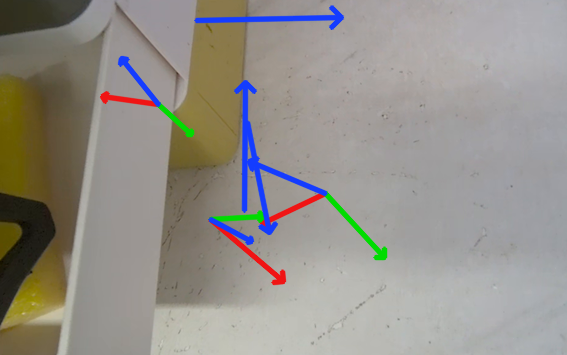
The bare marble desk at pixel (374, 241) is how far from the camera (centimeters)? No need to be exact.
approx. 25 cm

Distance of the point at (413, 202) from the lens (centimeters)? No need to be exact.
approx. 25 cm

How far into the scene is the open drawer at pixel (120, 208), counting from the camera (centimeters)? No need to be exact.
approx. 18 cm

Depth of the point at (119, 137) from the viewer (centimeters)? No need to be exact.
approx. 18 cm

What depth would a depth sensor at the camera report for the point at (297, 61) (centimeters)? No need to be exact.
approx. 31 cm

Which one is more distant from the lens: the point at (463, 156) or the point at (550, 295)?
the point at (463, 156)

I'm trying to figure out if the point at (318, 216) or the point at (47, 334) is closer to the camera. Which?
the point at (47, 334)

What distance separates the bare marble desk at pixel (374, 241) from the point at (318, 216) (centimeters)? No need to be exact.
approx. 4 cm

